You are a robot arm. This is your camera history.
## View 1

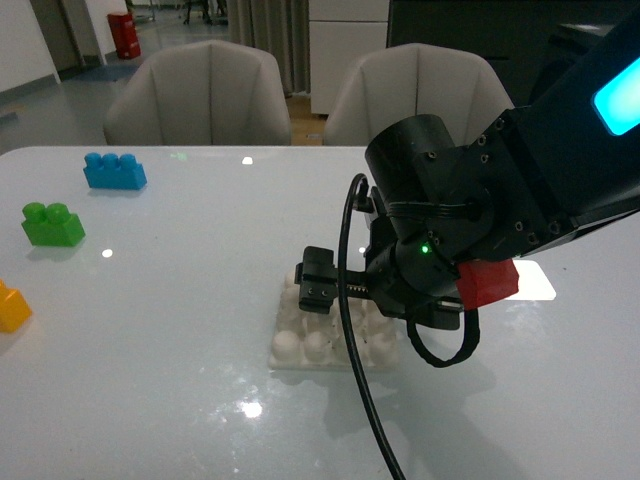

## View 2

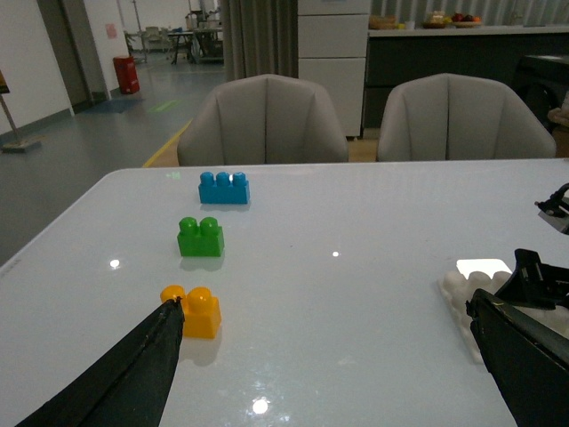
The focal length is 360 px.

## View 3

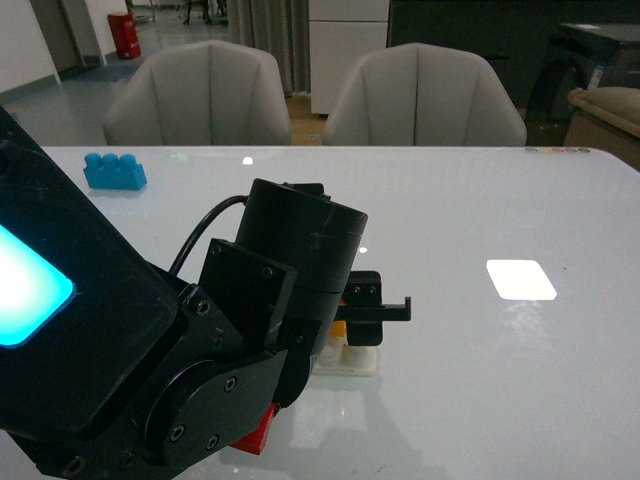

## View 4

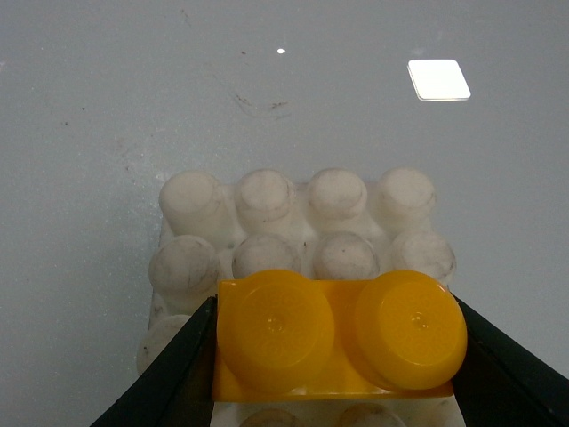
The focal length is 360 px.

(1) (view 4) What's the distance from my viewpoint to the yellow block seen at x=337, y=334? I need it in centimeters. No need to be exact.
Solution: approximately 8 cm
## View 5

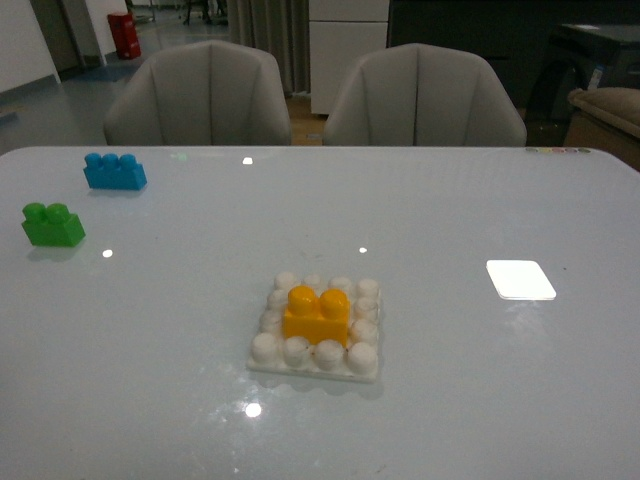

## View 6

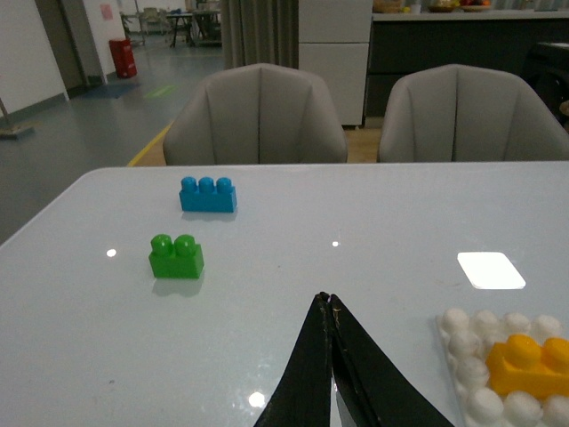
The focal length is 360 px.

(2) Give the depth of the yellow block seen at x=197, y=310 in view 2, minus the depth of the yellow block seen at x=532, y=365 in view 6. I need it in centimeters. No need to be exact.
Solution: 9 cm
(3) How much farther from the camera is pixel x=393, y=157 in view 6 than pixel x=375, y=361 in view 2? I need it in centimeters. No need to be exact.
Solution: 50 cm
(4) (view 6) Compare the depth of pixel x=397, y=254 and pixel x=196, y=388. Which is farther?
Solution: pixel x=397, y=254
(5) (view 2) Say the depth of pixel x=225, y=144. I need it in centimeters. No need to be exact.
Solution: approximately 104 cm
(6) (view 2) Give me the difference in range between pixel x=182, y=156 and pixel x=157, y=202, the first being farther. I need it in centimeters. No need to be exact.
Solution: approximately 27 cm
